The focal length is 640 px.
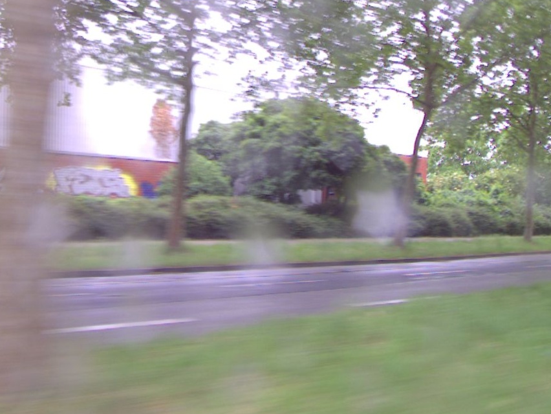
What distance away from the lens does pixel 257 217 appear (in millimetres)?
30680

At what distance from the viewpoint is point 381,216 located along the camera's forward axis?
37.0 m

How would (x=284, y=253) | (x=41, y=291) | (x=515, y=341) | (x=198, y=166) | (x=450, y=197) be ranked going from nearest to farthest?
(x=41, y=291) < (x=515, y=341) < (x=284, y=253) < (x=198, y=166) < (x=450, y=197)

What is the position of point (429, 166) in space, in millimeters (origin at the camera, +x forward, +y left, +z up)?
(74690, -17004, 4361)

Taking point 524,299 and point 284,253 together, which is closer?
point 524,299

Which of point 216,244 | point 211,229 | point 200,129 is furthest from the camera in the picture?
point 200,129

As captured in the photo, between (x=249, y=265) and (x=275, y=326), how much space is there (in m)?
10.8

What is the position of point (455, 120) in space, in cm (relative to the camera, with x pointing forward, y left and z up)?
(3341, -887, 411)

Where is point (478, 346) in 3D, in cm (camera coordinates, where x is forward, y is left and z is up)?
(620, -185, -125)

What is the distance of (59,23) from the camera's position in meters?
3.70

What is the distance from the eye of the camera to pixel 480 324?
296 inches

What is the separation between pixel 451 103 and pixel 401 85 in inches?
259

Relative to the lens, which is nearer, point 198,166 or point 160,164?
point 198,166

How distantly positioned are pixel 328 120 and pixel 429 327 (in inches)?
856

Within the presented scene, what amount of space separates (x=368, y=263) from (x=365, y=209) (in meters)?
18.3

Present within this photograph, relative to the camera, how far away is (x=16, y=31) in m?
3.54

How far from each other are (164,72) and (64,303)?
56.5 ft

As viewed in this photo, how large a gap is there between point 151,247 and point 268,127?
17.2 m

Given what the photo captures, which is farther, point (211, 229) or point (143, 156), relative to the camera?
point (143, 156)

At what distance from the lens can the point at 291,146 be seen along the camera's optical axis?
34.3m

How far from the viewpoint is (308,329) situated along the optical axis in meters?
6.52

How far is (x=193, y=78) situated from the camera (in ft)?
65.2

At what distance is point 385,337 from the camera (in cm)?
628
